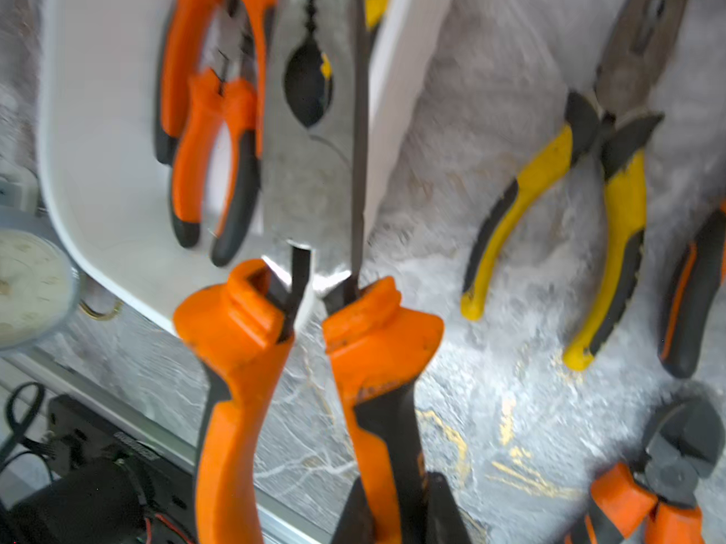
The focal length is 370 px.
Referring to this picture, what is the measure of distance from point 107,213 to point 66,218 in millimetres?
17

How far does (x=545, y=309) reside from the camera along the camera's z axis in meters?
0.160

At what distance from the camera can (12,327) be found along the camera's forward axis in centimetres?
25.8

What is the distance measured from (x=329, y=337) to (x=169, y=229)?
0.648 ft

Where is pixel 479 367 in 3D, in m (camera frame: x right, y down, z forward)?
(0.058, 0.044, 0.178)

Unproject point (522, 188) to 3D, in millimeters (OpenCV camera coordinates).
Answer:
(66, -32, 147)

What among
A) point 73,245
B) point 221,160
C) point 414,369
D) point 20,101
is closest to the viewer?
point 414,369

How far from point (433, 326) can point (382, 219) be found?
125 millimetres

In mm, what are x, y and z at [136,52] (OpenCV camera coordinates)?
(-113, -104, 207)

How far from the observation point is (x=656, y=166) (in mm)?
135

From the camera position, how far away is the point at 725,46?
12.2 centimetres

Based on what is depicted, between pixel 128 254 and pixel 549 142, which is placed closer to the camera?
pixel 549 142

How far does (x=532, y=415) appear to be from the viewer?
169 mm

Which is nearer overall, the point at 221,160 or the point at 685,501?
the point at 685,501

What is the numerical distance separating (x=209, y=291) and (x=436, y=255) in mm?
120

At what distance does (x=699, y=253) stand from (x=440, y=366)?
0.116 meters

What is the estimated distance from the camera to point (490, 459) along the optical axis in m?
0.182

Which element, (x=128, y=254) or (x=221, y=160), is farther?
(x=221, y=160)

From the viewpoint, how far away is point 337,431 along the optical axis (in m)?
0.224

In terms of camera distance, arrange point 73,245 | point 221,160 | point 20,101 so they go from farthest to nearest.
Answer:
point 20,101 → point 221,160 → point 73,245

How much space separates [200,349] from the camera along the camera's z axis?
7.4cm

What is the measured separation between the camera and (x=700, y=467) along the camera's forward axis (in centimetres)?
13.0

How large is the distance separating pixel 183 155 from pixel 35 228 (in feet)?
0.374
